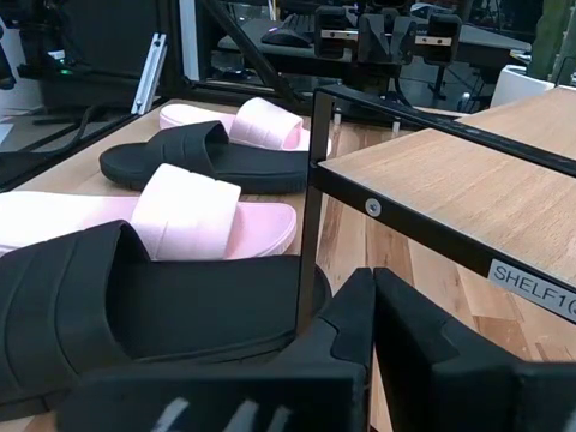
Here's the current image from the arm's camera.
**Question:** Is the hand placed to the right of the pale pink slide at <190, 217>? True or false?
**Answer:** true

**Question:** What's the vertical direction in the image for the gripper to approach the black slide at <77, 307>?
**Answer:** down

**Question:** Which horizontal direction does the pale pink slide at <190, 217> take toward the black slide at <77, 307> in this image, right or left?
**Answer:** left

**Question:** If the pale pink slide at <190, 217> were slid to the black slide at <77, 307>, which way would it move in the image, down or up?
**Answer:** down

